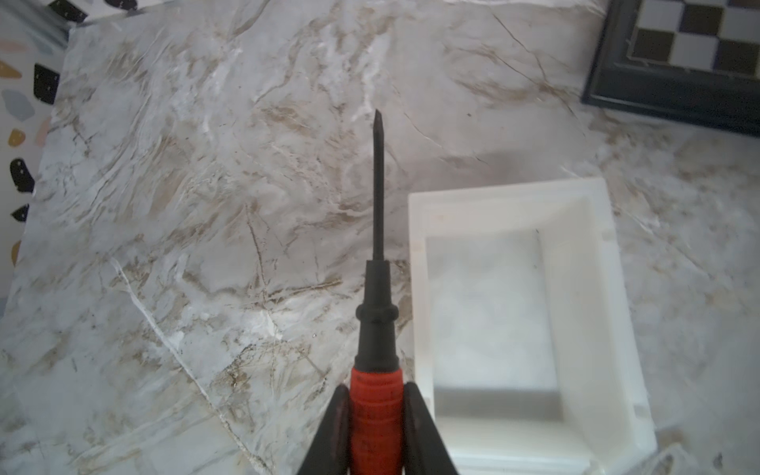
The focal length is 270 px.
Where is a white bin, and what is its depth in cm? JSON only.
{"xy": [529, 378], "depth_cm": 21.5}
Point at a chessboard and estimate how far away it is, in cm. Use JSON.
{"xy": [692, 22], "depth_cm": 21.0}
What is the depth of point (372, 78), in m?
0.30
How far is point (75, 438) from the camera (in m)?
0.28
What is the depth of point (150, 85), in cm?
35.8
